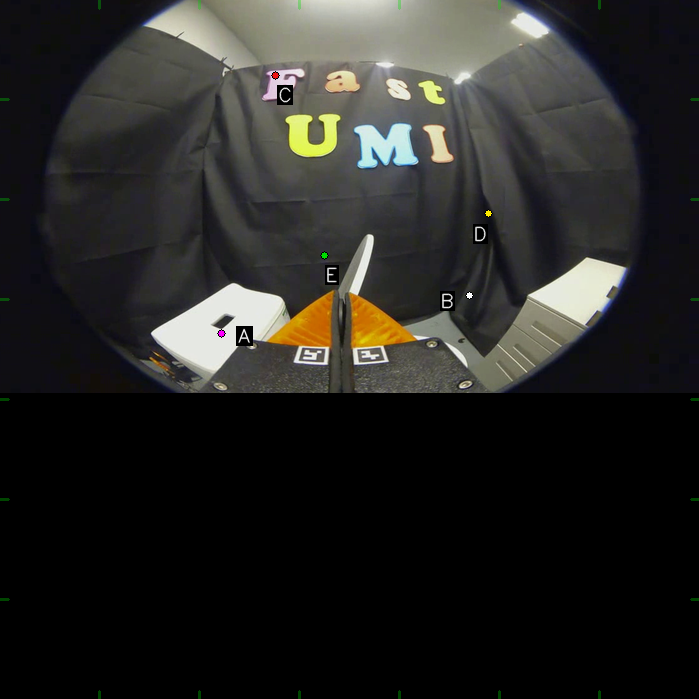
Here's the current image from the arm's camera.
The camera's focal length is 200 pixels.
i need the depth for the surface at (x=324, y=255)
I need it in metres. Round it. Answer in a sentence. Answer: The distance between the camera and the surface at (x=324, y=255) comes out to 1.09 metres.
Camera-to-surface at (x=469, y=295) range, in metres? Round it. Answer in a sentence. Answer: The z-distance from the camera to the surface at (x=469, y=295) is 1.01 metres.
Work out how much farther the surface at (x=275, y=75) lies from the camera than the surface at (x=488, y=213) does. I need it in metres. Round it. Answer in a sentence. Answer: With the surface at (x=488, y=213) set to zero depth, the surface at (x=275, y=75) sits at 0.19 metres.
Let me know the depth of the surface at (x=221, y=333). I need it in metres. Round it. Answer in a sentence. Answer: Looking through the camera, the surface at (x=221, y=333) is about 0.26 metres away.
